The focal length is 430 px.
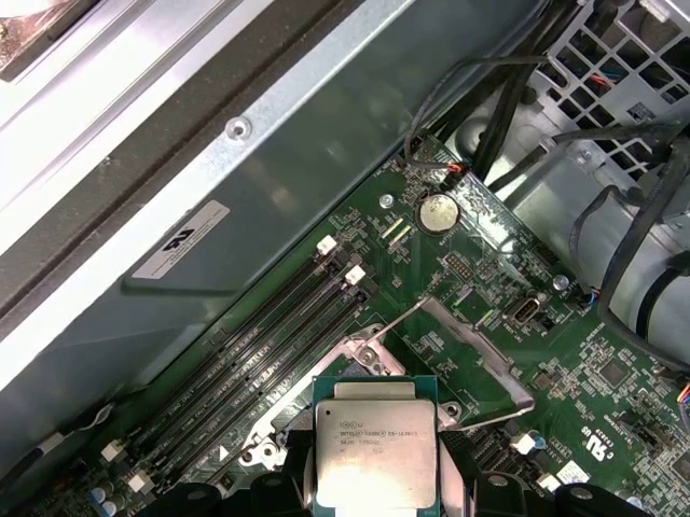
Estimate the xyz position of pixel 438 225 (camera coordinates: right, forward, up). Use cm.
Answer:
(5.0, 22.3, 2.0)

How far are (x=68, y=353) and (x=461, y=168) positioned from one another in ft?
0.589

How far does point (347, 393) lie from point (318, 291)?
7.6 cm

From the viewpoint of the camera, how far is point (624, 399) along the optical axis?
21.8 cm

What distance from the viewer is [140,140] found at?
79 millimetres

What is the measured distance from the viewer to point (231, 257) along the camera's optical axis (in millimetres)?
166

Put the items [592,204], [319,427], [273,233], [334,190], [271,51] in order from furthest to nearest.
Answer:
1. [592,204]
2. [334,190]
3. [273,233]
4. [319,427]
5. [271,51]

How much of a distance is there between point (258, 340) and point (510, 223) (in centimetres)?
14.7

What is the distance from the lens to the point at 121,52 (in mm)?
262

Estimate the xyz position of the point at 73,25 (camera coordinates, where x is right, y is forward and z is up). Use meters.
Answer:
(-0.168, 0.264, 0.150)

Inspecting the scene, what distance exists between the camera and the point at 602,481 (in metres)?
0.215

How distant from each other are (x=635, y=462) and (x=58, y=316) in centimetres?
26.0

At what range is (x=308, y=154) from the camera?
135mm

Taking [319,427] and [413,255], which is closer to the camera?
[319,427]

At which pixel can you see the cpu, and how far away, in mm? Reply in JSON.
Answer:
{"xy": [372, 452], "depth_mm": 149}

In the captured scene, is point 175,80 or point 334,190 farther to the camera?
point 175,80

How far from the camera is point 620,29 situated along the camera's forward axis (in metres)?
0.173

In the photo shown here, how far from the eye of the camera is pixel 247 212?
0.138 metres
